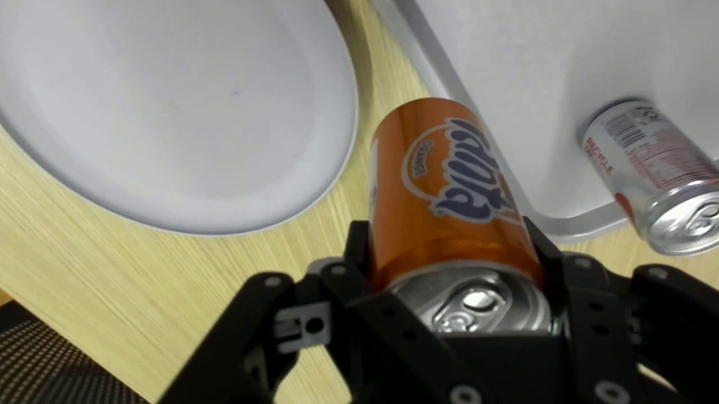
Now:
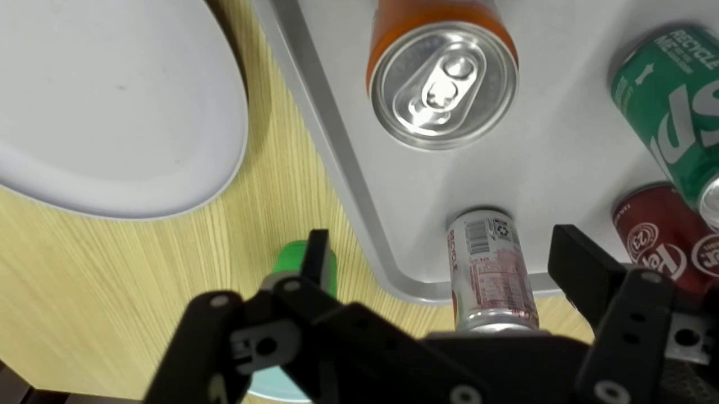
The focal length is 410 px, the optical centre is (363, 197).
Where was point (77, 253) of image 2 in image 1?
[222, 284]
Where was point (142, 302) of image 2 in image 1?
hidden
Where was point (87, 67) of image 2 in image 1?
[203, 82]
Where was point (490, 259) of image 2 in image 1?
[651, 143]
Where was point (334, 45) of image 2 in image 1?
out of view
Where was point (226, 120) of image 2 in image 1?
[333, 92]
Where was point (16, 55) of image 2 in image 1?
[144, 93]
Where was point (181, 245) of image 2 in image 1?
[311, 248]
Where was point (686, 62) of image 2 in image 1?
out of view
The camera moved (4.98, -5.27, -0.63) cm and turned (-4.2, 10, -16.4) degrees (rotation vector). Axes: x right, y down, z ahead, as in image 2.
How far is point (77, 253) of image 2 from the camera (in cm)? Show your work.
Match in image 1: (222, 284)
Lens distortion: small
With the camera's turn undone = (222, 284) rotated by (4.2, -10, 16.4) degrees = (122, 202)
Shift in y = 202 - 253 = -51 px
Pixels from centre = 202 - 197 = 5 px
Depth = (focal length × move down - pixels from centre × move ahead) / shift = (410 × (-5.27) - 5 × (-0.63)) / (-51) = (-2160.7 - (-3.15)) / (-51) = -2157.55 / (-51) = 42.3 cm
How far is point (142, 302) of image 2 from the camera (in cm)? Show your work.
Match in image 1: hidden, so can't triangulate
Estimated depth ≈ 48.7 cm
